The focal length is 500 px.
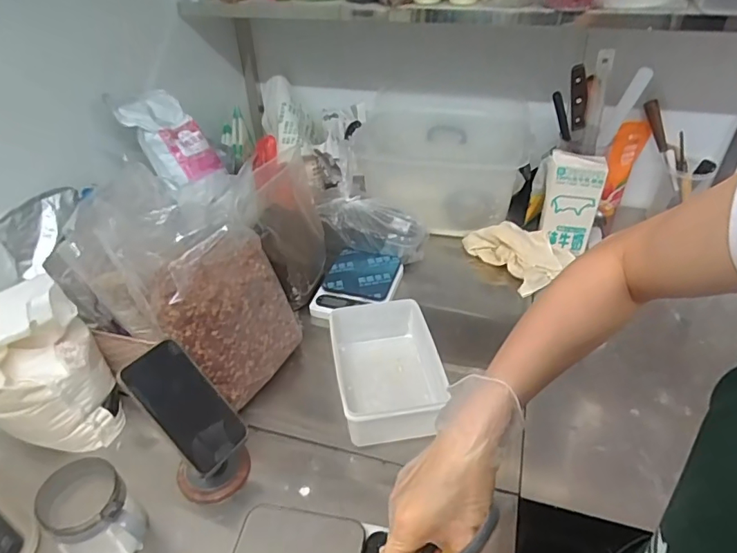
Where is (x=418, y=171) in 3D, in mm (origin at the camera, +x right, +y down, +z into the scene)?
(108, -226, 1069)

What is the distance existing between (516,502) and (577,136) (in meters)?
0.674

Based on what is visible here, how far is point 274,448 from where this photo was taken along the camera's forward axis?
718mm

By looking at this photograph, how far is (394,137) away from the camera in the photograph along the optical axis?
1.119 metres

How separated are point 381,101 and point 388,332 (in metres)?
0.607

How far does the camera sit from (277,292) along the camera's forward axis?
0.766 meters

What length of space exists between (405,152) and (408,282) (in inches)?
12.52

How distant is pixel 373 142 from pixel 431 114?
0.159 m

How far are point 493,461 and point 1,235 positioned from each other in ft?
2.363

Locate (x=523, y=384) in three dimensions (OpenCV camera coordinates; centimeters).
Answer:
(12.5, 8.7, 39.9)

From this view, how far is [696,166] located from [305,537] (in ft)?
3.339

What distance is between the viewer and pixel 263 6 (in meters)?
0.958

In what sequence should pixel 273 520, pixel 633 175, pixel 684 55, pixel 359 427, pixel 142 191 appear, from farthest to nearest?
pixel 633 175 > pixel 684 55 > pixel 142 191 > pixel 359 427 > pixel 273 520

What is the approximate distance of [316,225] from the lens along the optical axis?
3.076ft

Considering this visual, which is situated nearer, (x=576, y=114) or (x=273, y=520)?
(x=273, y=520)

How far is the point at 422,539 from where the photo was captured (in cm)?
35.6

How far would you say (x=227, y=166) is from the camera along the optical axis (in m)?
0.961

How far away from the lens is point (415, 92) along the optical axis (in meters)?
1.091

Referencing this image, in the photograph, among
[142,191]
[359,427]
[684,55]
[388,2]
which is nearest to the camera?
[359,427]

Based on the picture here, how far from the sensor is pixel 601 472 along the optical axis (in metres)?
0.675

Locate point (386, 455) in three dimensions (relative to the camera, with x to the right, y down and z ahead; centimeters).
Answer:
(2.5, 24.3, 67.4)

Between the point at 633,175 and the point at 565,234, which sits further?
the point at 633,175
